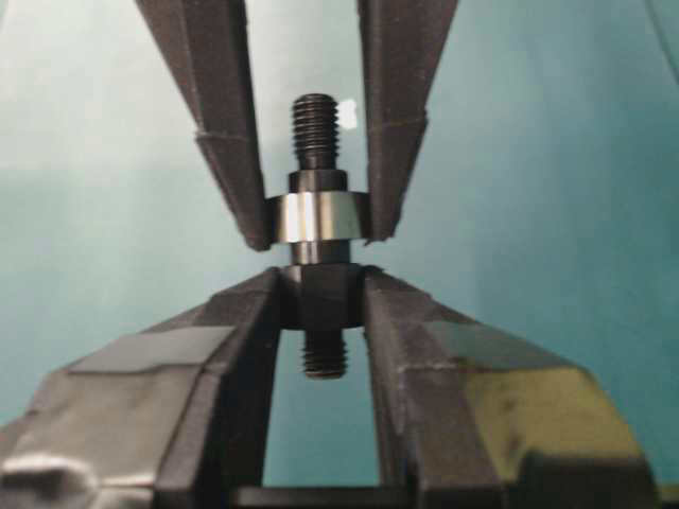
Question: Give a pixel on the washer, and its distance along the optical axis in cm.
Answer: (x=312, y=217), 15.0 centimetres

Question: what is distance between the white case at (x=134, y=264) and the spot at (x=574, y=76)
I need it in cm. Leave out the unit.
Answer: Not in the image.

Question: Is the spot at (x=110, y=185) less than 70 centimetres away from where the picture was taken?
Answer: Yes.

